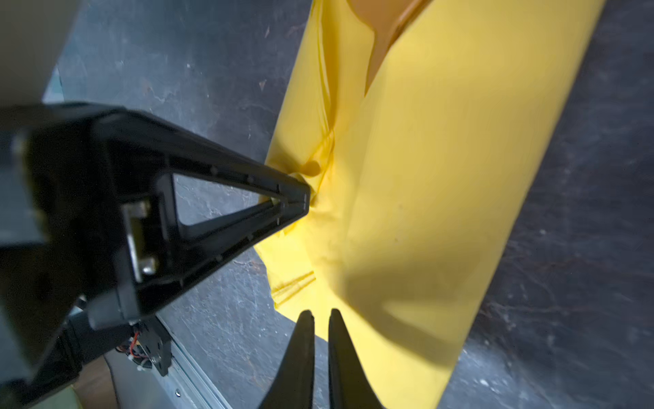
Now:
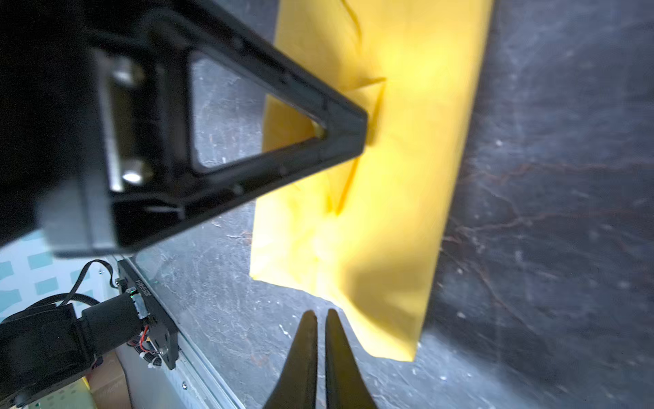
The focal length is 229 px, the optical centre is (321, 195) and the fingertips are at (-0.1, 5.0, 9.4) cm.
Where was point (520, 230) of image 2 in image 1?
[555, 317]
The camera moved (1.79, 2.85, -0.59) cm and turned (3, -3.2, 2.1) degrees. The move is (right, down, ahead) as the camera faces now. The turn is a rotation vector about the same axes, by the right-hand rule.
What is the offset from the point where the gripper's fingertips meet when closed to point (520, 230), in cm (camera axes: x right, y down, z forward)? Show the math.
In image 1: (555, 317)
Lens distortion: small
With the camera's turn undone = (555, 317) rotated by (-3, 3.2, -2.1) degrees = (596, 332)
Shift in y = 332 − 230 = 102 px
Pixels from centre = 332 − 195 = 137 px
Depth = (focal length × move down − pixels from centre × move ahead) / shift = (229 × 2.85 − 137 × (-0.59)) / 102 = (652.65 − (-80.83)) / 102 = 733.48 / 102 = 7.2 cm
Right of the camera = (x − centre x) × depth / focal length = (520 − 321) × 7.2 / 229 = 6.3 cm
Down from the camera = (y − centre y) × depth / focal length = (230 − 195) × 7.2 / 229 = 1.1 cm
Offset = (right, down, depth) − fingertips = (6.3, 1.1, 7.2) − (-0.1, 5.0, 9.4) = (6.4, -3.9, -2.2) cm
If I closed now, would that point be between the fingertips? no
